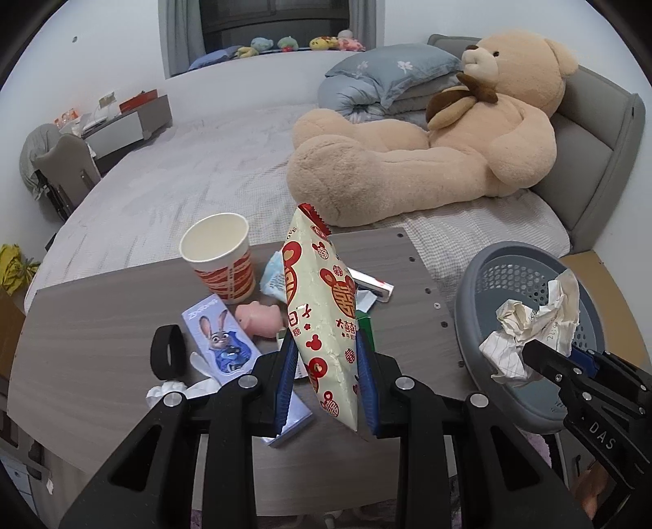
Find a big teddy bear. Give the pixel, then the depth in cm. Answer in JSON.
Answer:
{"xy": [428, 138], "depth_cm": 70.4}

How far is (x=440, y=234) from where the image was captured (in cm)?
49.8

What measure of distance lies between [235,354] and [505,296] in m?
0.409

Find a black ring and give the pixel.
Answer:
(167, 352)

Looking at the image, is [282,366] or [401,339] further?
[401,339]

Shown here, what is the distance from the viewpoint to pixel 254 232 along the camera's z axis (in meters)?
0.491

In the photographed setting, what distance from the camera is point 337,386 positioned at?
0.093 metres

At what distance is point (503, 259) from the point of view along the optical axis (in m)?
0.295

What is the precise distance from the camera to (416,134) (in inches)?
26.59

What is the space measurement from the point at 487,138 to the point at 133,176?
128.8 cm

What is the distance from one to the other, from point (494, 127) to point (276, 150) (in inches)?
28.05

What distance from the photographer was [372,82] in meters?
0.815

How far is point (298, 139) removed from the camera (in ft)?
1.975

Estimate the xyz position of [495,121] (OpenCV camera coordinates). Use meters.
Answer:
(0.481, -0.431, 0.491)

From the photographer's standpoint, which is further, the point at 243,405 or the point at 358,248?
the point at 358,248

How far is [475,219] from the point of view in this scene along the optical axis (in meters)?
0.541

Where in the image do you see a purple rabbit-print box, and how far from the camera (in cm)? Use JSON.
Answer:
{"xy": [224, 337], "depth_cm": 20.1}

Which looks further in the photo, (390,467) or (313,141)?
(313,141)

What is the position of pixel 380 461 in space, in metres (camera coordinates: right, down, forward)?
(0.044, 0.154, 0.158)

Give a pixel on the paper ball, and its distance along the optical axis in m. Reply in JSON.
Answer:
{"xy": [529, 321], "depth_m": 0.129}

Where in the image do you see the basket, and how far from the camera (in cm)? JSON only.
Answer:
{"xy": [509, 272], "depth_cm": 31.4}

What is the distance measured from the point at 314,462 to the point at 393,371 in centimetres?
14.3

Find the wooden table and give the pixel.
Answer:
[102,318]
